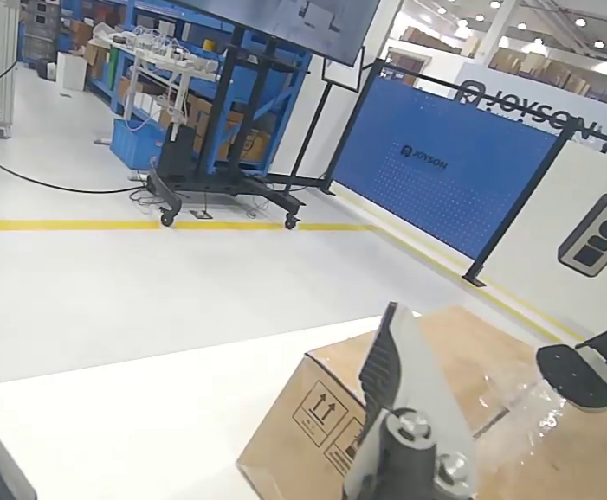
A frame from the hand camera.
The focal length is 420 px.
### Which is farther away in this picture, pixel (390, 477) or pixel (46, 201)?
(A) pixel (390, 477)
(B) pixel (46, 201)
(B) pixel (46, 201)

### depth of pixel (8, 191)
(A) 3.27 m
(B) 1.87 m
(B) 1.87 m

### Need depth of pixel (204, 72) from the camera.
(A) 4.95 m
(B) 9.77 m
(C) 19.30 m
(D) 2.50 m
(D) 2.50 m

